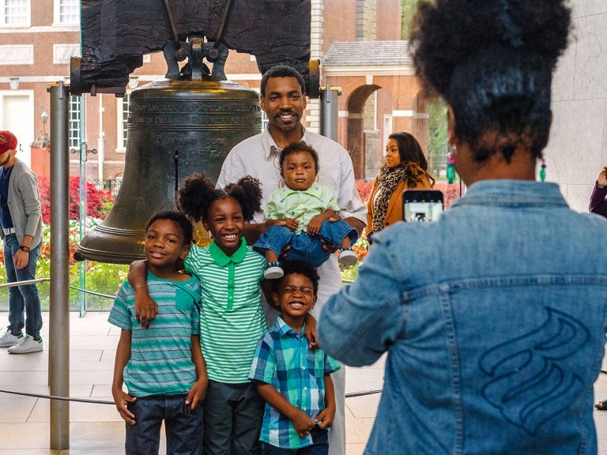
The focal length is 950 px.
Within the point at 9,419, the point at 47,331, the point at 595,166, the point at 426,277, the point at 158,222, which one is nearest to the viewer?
the point at 426,277

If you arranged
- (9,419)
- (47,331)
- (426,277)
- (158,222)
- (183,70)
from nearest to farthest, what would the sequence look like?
(426,277) → (158,222) → (183,70) → (9,419) → (47,331)

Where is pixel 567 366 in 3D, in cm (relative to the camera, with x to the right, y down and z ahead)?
(44, 23, 158)

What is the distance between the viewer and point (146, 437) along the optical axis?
3.52 metres

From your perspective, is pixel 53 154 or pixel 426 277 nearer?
pixel 426 277

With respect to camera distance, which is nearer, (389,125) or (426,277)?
(426,277)

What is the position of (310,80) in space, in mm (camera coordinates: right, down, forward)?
(30, -649, 4203)

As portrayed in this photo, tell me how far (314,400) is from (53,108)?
83.7 inches

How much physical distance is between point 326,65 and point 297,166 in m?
13.4

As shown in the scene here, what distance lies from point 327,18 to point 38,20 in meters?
6.36

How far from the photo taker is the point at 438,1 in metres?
1.76

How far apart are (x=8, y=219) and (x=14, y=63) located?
12.8 m

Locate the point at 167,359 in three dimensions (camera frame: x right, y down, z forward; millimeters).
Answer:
(-491, 476, 3426)

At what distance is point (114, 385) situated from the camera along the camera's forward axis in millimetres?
3474

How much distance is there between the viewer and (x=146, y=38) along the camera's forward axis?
411 cm

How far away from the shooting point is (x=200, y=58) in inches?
166

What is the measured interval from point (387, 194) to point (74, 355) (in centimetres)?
290

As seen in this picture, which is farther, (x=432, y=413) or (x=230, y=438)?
(x=230, y=438)

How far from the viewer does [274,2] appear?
4.23 metres

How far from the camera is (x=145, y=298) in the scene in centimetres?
337

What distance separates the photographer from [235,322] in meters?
3.39

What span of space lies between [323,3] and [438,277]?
47.2 ft

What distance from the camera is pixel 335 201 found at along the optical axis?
3.41 m
